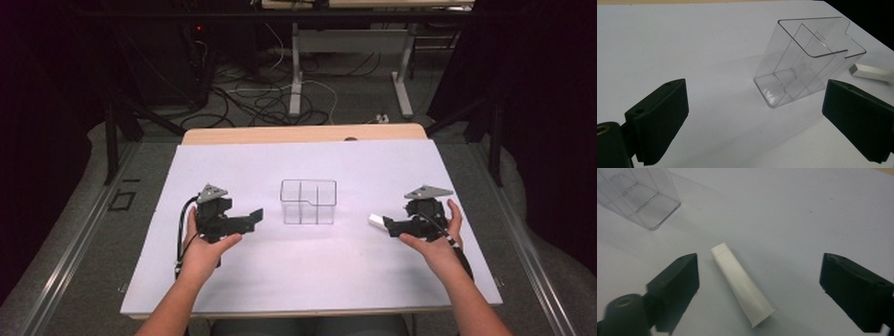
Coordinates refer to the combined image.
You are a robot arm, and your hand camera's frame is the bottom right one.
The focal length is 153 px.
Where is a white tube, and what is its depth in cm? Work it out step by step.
Location: (740, 285)
Opposite edges: (711, 249), (764, 319)
Apparent size = sqrt((764 - 711)^2 + (319 - 249)^2) = 88 px
Real size: about 8.8 cm
Distance = focal length * real size / apparent size = 153 * 8.8 / 88 = 15.3 cm
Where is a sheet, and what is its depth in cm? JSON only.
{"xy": [793, 213], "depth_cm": 22.4}
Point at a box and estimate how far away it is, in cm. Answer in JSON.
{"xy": [642, 199], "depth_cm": 21.9}
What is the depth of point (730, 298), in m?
0.159
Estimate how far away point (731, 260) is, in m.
0.159
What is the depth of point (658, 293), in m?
0.062
